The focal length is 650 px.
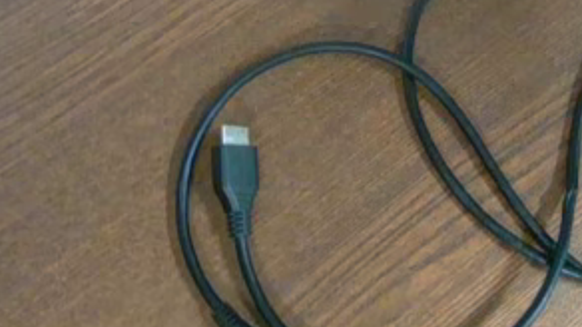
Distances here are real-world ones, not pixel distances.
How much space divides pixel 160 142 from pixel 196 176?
2.5cm

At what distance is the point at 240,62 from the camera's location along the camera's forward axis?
1.104 feet

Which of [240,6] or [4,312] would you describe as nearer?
[4,312]

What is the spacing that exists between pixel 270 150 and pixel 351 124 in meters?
0.042

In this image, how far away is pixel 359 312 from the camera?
300 mm

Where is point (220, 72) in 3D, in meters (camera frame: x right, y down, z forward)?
(-0.034, -0.045, 0.336)

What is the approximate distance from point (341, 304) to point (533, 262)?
0.306ft

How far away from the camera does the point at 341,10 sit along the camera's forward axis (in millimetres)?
338

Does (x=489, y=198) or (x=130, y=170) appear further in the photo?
(x=130, y=170)

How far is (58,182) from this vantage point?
33.0 centimetres

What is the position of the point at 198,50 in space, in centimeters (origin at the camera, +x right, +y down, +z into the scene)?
(-4.5, -5.7, 34.0)

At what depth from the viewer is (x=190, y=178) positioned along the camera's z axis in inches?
12.65

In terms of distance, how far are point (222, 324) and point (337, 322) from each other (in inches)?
2.02

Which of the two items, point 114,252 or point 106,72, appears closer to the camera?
point 114,252

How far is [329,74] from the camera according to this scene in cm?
33.0

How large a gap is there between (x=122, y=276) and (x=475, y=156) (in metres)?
0.175

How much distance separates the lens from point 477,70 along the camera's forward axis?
0.323 metres

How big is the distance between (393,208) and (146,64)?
14.2cm

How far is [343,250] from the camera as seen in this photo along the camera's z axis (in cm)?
30.8

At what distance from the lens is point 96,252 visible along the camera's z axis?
12.60 inches

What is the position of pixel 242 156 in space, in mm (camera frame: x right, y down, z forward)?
(-21, -3, 311)
